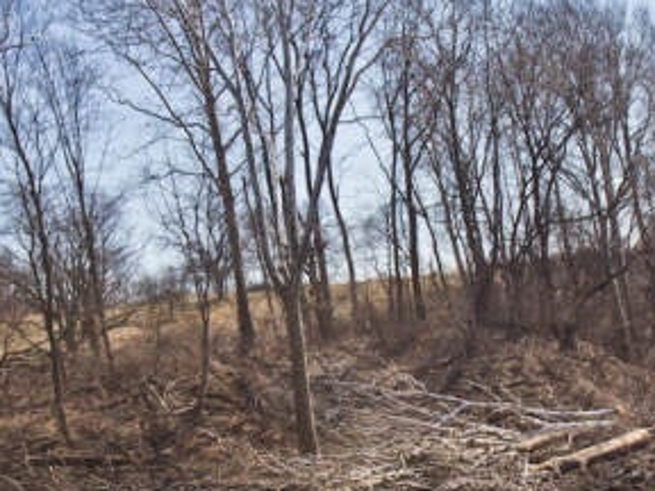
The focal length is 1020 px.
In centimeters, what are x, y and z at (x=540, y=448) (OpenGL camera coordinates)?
(368, -351, -1744)

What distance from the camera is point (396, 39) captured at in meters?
17.8

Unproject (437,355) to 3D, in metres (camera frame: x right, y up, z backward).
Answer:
(2.70, -2.68, -24.73)

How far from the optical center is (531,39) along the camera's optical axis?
1200 inches

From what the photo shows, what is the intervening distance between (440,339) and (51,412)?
31.8 feet

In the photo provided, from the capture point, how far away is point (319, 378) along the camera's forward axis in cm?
2106

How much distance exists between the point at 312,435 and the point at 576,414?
19.1ft

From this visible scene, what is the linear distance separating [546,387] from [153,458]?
825 cm

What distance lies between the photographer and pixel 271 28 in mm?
18378

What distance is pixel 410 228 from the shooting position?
35.6 m

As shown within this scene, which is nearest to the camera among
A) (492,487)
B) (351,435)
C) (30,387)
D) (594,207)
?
(492,487)

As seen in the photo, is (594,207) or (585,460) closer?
(585,460)

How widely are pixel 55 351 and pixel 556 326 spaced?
13.2 metres

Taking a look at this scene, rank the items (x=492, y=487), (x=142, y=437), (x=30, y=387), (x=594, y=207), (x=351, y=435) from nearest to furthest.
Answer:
(x=492, y=487)
(x=351, y=435)
(x=142, y=437)
(x=30, y=387)
(x=594, y=207)

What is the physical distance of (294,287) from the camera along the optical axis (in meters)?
17.4

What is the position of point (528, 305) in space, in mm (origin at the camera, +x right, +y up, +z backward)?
(6055, -1808, -30352)

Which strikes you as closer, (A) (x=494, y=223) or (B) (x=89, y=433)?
(B) (x=89, y=433)

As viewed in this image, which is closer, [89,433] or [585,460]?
[585,460]

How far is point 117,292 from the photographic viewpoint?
38269 millimetres

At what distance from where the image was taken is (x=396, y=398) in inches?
746

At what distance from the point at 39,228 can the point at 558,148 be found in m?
15.1

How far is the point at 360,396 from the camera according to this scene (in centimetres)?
1940

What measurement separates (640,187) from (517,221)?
713cm
